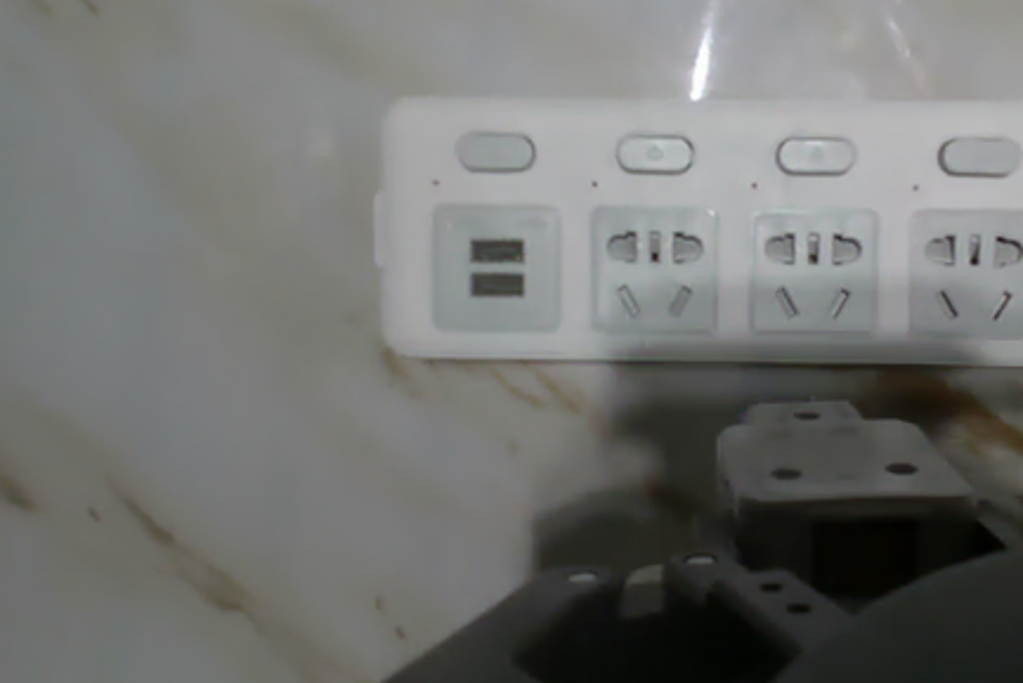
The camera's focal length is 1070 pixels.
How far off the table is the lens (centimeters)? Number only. 30.9
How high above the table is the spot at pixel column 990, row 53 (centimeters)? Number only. 0.0
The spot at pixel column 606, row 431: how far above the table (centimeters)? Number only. 0.0
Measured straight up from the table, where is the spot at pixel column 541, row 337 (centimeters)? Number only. 3.3
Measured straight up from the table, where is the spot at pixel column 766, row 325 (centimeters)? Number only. 3.2
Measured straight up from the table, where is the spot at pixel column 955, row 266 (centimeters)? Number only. 3.2
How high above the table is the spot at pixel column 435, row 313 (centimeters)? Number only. 3.3
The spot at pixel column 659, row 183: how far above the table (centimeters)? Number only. 3.3
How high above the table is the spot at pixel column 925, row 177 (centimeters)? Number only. 3.2
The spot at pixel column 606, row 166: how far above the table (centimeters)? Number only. 3.3
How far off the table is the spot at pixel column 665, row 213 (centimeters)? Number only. 3.3
